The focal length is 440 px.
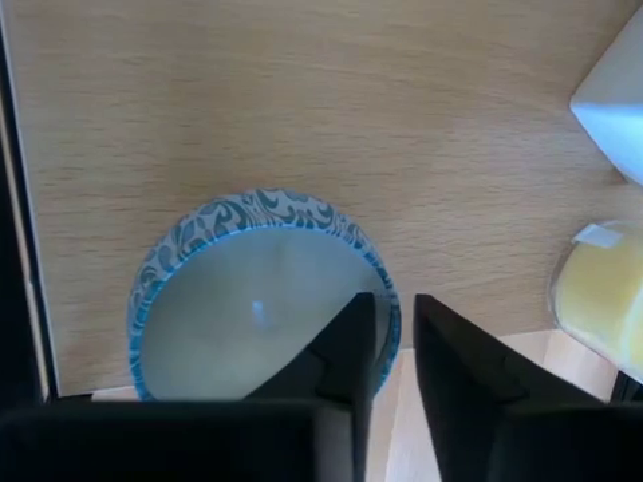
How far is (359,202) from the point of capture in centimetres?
12.8

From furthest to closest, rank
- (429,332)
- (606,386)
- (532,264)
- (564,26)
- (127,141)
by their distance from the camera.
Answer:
(606,386), (532,264), (564,26), (127,141), (429,332)

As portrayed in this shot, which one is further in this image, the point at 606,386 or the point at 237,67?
the point at 606,386

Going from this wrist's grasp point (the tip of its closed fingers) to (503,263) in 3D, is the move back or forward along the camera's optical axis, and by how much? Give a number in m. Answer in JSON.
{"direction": "forward", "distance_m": 0.041}

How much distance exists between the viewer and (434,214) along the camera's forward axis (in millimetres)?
136

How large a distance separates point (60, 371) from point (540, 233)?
154 millimetres

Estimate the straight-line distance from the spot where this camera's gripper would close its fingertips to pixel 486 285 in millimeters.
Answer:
57

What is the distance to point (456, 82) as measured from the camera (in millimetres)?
125

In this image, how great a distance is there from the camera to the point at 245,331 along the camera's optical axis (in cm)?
10.1

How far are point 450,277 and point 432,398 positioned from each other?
66 mm

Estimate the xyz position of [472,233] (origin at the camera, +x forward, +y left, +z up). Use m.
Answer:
(0.142, -0.050, 0.003)

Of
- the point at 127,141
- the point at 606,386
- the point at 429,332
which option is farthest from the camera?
the point at 606,386

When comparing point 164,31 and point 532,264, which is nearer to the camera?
point 164,31

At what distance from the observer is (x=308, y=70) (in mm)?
113

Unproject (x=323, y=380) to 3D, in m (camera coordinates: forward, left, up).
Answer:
(0.064, 0.000, -0.020)

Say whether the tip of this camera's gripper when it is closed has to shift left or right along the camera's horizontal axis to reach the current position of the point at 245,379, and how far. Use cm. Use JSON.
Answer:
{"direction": "left", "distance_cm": 3.7}

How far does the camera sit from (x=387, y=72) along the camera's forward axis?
0.119m

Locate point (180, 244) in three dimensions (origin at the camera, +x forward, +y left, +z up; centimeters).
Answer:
(9.1, 2.8, -0.1)

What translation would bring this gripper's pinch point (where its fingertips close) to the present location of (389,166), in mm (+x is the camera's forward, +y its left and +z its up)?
(19, 0, 40)

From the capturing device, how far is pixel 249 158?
0.380 feet

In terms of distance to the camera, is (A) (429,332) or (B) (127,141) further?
(B) (127,141)

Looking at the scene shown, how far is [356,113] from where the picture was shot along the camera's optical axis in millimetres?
120

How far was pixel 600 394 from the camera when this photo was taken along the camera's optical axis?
0.409 meters

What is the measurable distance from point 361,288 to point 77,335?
76 millimetres

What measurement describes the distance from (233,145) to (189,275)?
39mm

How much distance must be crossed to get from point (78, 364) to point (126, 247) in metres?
0.035

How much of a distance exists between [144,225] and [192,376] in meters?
0.041
